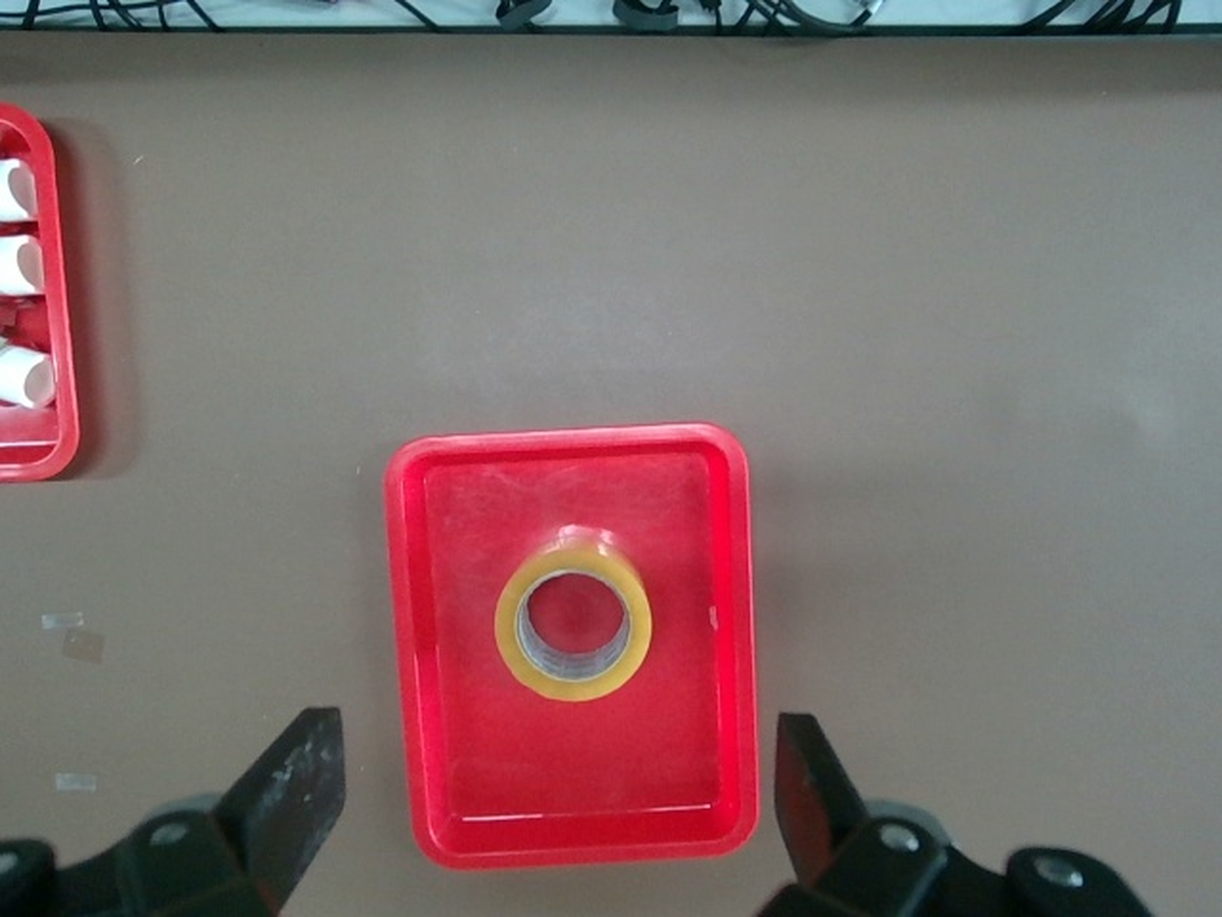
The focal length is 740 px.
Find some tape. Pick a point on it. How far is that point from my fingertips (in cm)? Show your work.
Where the fingertips would meet: pixel (567, 730), depth: about 16.4 cm
Tape: pixel (554, 673), depth: about 53.7 cm
Forward = object depth - fingertip depth = 53.7 - 16.4 = 37.3 cm
Right of the fingertips: about -3.4 cm
Down from the fingertips: about 9.4 cm
Straight-line distance = sqrt(forward^2 + right^2 + down^2) = sqrt(37.3^2 + (-3.4)^2 + 9.4^2) = 38.6 cm
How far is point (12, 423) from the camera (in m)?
0.55
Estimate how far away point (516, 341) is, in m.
0.56
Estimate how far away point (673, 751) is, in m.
0.59
